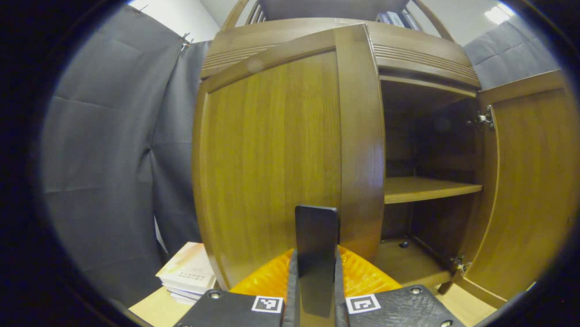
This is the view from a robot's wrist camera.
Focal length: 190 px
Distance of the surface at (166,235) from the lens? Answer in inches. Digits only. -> 31.8
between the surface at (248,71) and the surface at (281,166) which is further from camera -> surface at (248,71)
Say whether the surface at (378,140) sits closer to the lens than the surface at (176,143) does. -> Yes.
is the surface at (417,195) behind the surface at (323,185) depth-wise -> Yes.
